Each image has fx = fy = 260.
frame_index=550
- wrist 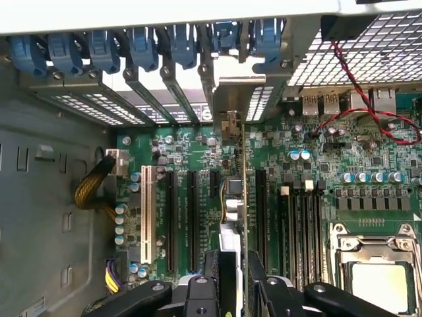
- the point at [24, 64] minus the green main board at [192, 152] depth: -11 centimetres
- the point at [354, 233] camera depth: 23 centimetres
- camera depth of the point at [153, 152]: 24 centimetres
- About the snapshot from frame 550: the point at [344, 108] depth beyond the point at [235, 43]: 9 centimetres
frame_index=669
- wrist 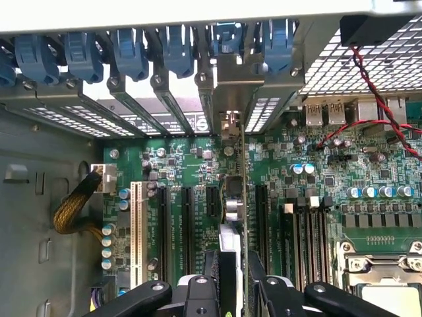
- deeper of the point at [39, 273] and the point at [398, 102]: the point at [398, 102]
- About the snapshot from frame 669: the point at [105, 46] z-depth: 11 centimetres
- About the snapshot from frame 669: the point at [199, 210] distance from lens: 22 centimetres
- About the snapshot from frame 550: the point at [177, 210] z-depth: 24 centimetres
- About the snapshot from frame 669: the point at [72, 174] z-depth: 20 centimetres
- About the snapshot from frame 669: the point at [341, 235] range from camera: 21 centimetres
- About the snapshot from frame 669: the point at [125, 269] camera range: 22 centimetres
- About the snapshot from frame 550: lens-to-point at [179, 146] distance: 25 centimetres
